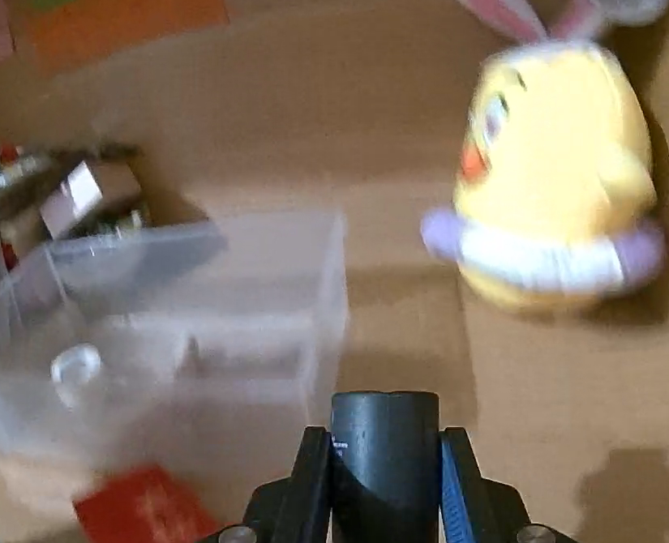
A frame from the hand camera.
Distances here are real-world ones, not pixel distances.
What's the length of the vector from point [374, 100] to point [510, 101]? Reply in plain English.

Best guess: 15.2 cm.

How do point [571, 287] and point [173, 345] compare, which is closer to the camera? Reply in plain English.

Point [571, 287] is closer to the camera.

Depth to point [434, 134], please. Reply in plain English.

That's 40.8 cm.

